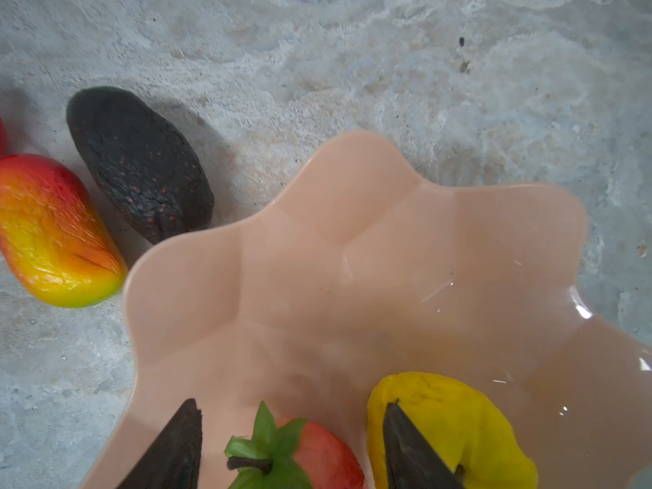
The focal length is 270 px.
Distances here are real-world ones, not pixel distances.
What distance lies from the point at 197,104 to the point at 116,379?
16.7cm

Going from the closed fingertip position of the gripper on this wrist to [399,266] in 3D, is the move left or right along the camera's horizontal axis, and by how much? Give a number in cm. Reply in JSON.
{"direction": "right", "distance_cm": 5.0}

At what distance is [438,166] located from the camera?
196 millimetres

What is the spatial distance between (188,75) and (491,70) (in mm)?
211

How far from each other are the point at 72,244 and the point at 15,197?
3.0cm

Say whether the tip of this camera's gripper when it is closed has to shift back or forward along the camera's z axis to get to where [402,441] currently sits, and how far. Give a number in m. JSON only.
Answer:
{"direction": "back", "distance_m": 0.018}

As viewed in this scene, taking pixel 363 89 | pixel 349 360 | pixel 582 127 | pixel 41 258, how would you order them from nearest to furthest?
pixel 41 258, pixel 349 360, pixel 363 89, pixel 582 127

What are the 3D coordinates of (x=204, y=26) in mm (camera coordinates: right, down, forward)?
(-82, -135, 182)

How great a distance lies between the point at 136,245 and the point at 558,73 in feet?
1.02

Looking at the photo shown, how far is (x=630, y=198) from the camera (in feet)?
0.70

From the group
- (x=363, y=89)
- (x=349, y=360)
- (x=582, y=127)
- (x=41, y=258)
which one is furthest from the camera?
(x=582, y=127)

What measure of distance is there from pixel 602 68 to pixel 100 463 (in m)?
0.39

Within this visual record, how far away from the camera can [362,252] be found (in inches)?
6.28

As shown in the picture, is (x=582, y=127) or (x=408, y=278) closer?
(x=408, y=278)

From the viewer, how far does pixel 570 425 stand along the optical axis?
0.488 feet

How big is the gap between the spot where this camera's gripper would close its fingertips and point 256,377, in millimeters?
72

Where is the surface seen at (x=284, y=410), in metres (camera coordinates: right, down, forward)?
(-0.024, 0.089, 0.153)

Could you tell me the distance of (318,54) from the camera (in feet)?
0.63

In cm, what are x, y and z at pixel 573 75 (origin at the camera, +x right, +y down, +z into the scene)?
(18.0, -11.5, 22.0)

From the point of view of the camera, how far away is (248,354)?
154 millimetres

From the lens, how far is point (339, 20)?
0.20m

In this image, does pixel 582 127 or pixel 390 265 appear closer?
pixel 390 265

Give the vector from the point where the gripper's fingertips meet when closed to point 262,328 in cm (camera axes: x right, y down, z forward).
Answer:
(-2.9, -0.8, 6.4)

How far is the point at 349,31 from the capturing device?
198mm

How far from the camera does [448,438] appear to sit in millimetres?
99

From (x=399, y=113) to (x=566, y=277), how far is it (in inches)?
5.14

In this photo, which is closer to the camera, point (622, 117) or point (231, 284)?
point (231, 284)
